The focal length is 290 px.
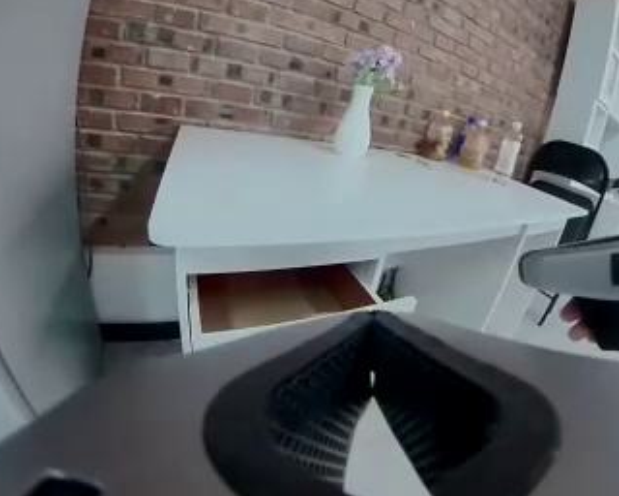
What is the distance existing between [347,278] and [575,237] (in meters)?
1.35

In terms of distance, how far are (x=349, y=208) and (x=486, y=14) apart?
1.17 m

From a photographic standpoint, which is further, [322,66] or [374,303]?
[322,66]

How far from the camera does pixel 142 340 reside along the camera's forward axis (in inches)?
41.21

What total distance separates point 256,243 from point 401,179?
0.48m

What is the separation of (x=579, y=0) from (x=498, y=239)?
5.362 ft

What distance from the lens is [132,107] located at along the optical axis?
2.278ft

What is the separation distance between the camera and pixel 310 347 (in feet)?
0.29

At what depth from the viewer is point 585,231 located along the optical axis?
107.2 centimetres

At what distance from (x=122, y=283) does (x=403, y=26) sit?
126.4 cm

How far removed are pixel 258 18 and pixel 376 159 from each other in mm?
539

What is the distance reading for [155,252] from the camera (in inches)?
36.04

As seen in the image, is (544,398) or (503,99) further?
(503,99)

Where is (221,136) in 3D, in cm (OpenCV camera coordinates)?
(-23.5, -27.4, 71.8)

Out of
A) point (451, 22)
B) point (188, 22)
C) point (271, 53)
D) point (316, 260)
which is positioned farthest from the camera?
point (451, 22)

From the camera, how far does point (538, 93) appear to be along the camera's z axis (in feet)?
3.76

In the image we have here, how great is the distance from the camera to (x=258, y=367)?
0.08 meters

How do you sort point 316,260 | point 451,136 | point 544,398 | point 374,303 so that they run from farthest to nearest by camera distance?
point 451,136 → point 374,303 → point 316,260 → point 544,398

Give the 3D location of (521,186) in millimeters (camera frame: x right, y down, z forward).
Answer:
(792, -196, 903)

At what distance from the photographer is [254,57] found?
712 millimetres

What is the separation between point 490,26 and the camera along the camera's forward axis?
33.34 inches

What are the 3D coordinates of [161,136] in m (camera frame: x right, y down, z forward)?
(-0.424, -0.287, 0.761)

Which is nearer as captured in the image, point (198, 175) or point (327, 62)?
point (198, 175)
